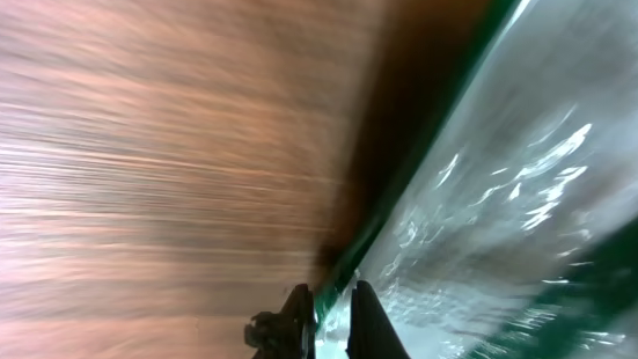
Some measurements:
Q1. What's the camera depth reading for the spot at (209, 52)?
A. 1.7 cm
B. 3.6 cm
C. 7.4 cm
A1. C

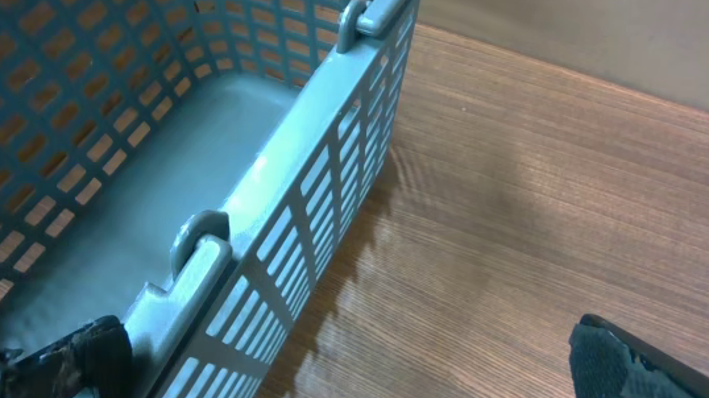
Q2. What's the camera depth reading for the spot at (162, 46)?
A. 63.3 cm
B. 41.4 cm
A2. B

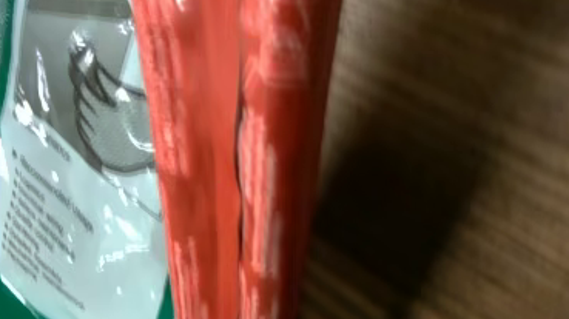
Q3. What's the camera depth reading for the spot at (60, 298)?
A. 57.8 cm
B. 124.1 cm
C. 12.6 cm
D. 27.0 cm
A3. C

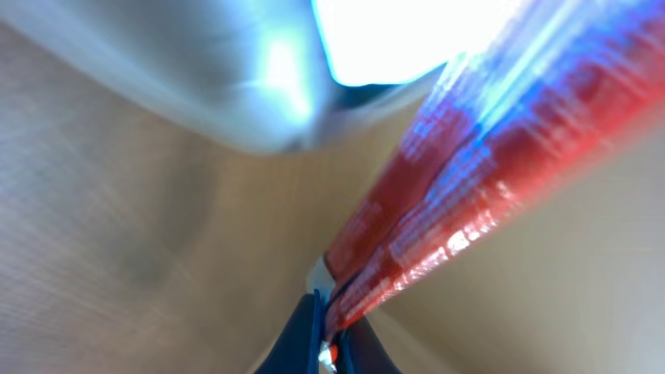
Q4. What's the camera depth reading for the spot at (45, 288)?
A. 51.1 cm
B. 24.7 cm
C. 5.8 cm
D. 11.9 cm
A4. D

